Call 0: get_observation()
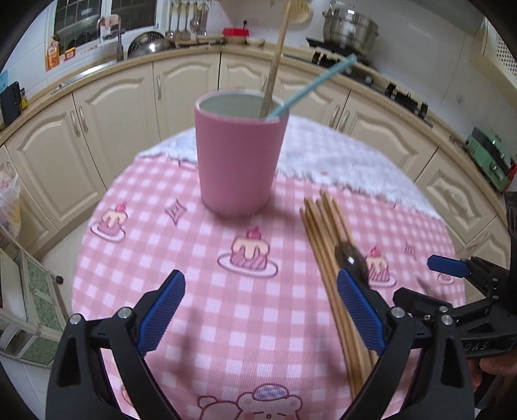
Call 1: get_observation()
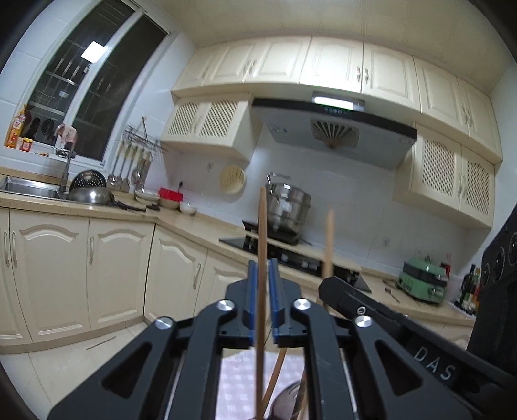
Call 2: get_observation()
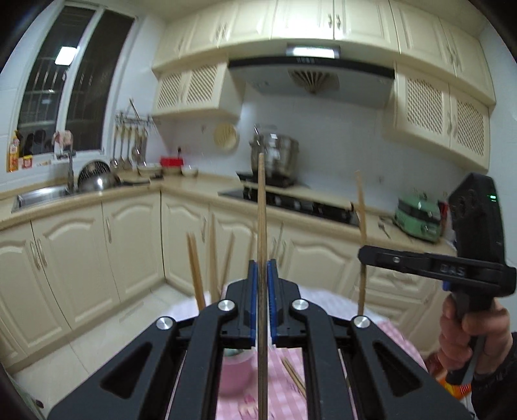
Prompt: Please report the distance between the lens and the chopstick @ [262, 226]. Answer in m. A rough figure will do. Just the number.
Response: 0.15

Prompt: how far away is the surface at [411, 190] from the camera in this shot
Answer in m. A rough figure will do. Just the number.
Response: 1.08

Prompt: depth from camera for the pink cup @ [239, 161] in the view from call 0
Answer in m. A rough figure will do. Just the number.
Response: 0.15

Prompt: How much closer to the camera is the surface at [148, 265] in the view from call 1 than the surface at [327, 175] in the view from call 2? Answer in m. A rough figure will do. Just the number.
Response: 0.26

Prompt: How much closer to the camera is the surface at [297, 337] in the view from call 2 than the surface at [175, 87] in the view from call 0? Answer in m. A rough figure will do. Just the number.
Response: 0.79

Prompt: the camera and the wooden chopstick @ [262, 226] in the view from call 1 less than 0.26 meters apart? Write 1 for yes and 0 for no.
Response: 1

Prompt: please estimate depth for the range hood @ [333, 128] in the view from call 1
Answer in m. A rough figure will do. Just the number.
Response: 1.01

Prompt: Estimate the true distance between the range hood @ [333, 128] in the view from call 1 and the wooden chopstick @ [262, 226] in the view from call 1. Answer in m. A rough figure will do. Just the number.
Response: 1.08

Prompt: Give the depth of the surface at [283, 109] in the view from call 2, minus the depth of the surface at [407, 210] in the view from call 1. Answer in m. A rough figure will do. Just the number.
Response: 0.23

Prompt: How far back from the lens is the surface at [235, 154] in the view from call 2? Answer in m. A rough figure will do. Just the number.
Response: 1.55

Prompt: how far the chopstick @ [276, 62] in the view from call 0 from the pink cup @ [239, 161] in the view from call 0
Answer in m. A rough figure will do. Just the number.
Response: 0.11

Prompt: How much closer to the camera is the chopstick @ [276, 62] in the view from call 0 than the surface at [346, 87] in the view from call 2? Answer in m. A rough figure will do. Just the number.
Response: 0.75

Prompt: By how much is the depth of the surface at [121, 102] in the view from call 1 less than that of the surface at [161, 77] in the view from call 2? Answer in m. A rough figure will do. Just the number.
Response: 0.24

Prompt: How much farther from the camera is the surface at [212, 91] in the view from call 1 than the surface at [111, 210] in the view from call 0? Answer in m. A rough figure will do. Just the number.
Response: 1.09

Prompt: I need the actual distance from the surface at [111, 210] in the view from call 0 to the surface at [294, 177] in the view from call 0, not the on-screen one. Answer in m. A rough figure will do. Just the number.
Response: 0.24

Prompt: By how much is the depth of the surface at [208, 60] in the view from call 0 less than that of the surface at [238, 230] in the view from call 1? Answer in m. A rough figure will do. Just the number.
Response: 0.58

